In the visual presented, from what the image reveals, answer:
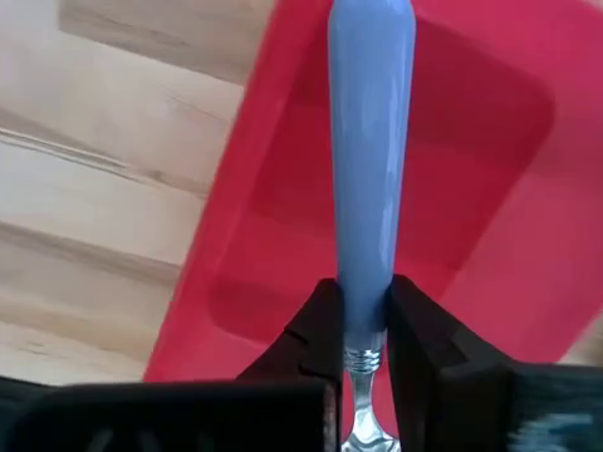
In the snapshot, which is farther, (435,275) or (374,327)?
(435,275)

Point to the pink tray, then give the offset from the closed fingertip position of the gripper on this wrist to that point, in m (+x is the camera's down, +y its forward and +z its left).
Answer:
[479, 163], offset (-0.045, 0.064, -0.061)

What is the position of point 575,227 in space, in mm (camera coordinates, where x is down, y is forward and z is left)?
(1, 183, -128)

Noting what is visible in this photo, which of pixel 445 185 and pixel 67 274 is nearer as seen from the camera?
pixel 445 185

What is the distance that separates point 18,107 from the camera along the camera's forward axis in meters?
0.170

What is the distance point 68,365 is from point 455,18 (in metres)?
0.253

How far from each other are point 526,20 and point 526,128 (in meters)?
0.042

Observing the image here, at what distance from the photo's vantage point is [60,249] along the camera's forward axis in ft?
0.647

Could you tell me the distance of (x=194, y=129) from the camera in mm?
171

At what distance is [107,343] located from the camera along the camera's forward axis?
0.220m

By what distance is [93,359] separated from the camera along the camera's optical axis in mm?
225

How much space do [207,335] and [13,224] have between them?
0.104m

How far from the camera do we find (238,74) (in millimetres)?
162

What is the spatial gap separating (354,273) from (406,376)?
0.081 ft

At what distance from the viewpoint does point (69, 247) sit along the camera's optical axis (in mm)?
197

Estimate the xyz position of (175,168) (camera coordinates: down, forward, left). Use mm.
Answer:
(-25, 179, 54)

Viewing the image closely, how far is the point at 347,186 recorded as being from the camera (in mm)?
83

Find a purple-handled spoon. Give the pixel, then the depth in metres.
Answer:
(369, 163), 0.079 metres

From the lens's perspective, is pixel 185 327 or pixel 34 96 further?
pixel 185 327
